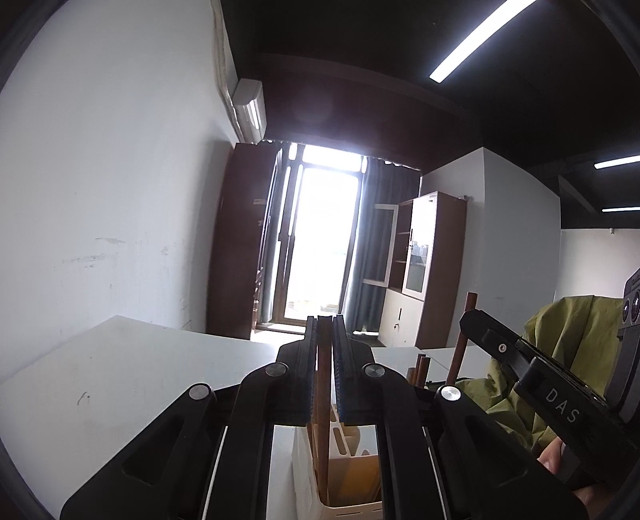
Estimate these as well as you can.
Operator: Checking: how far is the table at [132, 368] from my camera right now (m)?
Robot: 0.416 m.
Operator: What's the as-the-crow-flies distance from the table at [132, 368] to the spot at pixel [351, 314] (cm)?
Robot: 297.4 cm.
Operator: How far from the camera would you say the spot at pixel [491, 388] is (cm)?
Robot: 43.5 cm.
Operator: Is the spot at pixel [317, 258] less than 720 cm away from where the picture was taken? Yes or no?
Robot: Yes.
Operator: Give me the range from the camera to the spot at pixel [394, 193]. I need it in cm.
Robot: 321.8 cm.
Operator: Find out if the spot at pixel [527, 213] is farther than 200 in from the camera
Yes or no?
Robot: No.
